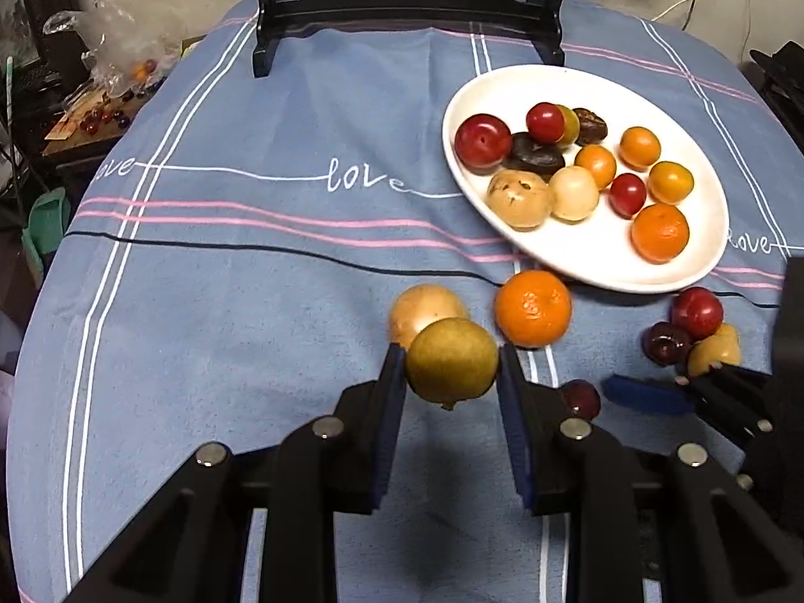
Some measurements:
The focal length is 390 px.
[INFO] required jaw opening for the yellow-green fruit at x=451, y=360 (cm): 2.7
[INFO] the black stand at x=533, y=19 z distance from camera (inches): 16.7
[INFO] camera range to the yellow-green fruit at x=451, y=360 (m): 0.109
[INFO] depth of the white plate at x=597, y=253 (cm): 26.9
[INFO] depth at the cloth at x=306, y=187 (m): 0.277
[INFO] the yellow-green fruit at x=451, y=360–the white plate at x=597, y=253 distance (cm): 19.5
